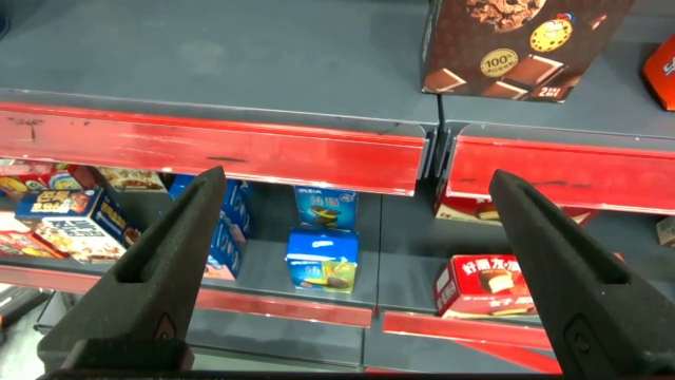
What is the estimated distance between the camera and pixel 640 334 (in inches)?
2.63

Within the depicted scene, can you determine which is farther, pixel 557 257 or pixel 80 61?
pixel 80 61

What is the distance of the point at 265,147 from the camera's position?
0.697ft

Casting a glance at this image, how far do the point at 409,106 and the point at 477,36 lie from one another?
0.051 m

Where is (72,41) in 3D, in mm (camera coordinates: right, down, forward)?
(-191, -109, 249)

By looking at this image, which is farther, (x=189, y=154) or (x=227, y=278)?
(x=227, y=278)

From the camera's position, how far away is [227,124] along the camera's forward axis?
20.8 cm

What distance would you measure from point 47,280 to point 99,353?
2.146 ft

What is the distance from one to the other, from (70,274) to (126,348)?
61.8 centimetres

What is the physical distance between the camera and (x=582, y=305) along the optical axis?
0.079m

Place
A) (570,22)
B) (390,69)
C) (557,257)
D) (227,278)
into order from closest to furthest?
1. (557,257)
2. (570,22)
3. (390,69)
4. (227,278)

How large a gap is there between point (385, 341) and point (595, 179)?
558mm

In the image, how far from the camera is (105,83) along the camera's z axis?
8.82 inches

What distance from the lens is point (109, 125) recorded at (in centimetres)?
21.3

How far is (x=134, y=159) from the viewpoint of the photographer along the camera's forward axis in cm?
22.8

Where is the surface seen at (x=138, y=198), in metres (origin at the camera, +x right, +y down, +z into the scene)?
(-0.343, 0.014, 0.601)

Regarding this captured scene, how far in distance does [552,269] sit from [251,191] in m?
0.553

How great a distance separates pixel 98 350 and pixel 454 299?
0.460m

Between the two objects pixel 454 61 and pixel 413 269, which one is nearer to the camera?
pixel 454 61

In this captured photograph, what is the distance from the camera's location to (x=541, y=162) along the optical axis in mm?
198

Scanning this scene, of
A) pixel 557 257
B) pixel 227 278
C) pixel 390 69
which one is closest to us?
pixel 557 257

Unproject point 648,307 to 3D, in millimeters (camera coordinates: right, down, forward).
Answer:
(65, 24, 72)

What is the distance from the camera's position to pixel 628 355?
6.7cm
